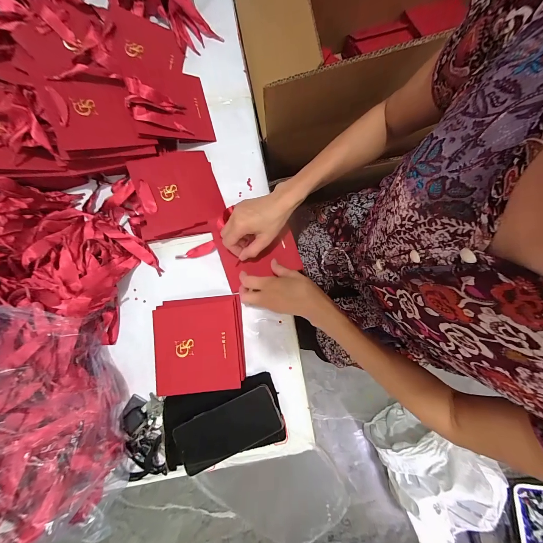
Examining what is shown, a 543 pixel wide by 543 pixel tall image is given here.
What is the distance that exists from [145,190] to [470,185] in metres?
0.45

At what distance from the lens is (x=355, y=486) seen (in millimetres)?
1143

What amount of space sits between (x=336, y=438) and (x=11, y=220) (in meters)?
1.43

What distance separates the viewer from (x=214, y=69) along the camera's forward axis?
0.49m

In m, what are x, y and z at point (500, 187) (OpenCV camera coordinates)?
(0.159, -0.058, 0.167)

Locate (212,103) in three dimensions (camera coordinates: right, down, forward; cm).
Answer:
(-12.0, -34.1, 48.8)

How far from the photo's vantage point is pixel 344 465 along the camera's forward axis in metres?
1.17

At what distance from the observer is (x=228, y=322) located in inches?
15.88

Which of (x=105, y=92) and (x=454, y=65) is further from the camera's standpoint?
(x=105, y=92)

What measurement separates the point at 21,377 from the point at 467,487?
4.699ft

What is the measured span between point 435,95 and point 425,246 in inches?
7.21

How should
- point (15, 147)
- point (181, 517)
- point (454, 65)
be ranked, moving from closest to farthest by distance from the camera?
point (454, 65) → point (15, 147) → point (181, 517)

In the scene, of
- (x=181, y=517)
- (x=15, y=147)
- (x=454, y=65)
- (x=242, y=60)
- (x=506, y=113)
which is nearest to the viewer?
(x=506, y=113)

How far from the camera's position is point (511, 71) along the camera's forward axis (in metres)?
0.16

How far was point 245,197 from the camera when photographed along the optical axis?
467 millimetres

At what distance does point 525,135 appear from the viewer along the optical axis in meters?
0.16

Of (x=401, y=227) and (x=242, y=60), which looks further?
(x=242, y=60)

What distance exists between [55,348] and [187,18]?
2.144ft

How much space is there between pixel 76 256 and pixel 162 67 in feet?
1.29

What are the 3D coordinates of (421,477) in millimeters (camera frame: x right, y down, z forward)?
(590, 809, 948)

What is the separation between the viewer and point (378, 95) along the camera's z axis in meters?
0.43

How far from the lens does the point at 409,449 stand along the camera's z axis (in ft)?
3.18
